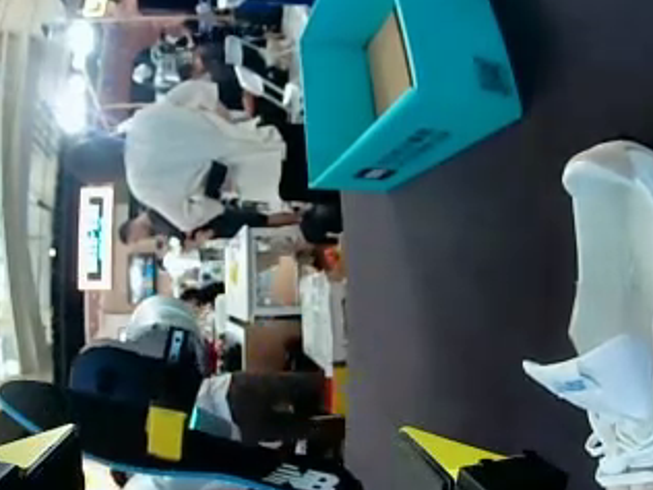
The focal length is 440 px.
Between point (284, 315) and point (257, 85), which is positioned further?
point (284, 315)

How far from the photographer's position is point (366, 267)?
2.823ft

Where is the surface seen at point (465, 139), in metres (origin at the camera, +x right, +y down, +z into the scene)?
(0.174, -0.128, 0.505)

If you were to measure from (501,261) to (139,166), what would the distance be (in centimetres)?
140.7

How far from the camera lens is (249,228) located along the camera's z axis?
274.8 centimetres

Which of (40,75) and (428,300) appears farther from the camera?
(40,75)

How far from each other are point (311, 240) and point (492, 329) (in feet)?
7.127

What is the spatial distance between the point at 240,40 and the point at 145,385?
392.7cm

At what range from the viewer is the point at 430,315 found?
62.6cm

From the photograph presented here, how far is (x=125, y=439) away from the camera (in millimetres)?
241

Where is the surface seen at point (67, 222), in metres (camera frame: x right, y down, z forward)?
(-4.470, -0.465, 6.613)

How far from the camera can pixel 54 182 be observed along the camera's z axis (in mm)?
6384

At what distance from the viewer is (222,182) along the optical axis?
163.5cm

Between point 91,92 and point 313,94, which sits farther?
point 91,92

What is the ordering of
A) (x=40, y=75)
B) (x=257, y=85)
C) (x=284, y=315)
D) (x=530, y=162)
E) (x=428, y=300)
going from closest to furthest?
(x=530, y=162) → (x=428, y=300) → (x=257, y=85) → (x=284, y=315) → (x=40, y=75)

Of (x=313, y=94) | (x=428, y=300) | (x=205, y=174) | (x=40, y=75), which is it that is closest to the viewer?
(x=428, y=300)

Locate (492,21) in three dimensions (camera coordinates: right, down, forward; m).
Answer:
(0.206, -0.260, 0.439)

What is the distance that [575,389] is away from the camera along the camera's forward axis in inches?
7.84

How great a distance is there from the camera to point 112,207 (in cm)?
692.8

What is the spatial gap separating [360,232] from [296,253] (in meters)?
2.178

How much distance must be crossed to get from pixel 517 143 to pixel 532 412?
0.941 ft

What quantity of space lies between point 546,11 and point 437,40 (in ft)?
0.432

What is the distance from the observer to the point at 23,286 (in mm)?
5690
